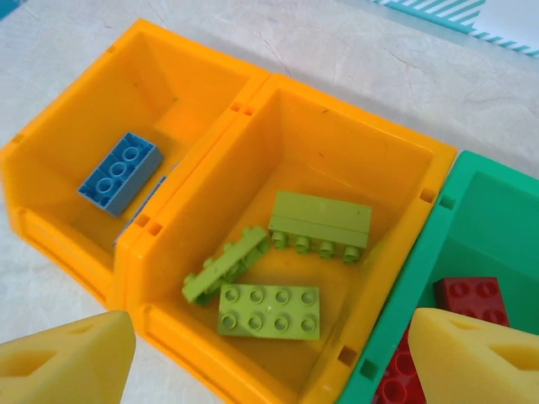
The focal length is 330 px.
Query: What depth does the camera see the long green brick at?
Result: 8.5 in
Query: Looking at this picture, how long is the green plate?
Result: 2.5 in
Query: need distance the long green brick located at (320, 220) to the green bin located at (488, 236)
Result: 4.1 in
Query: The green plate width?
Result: 1.2 in
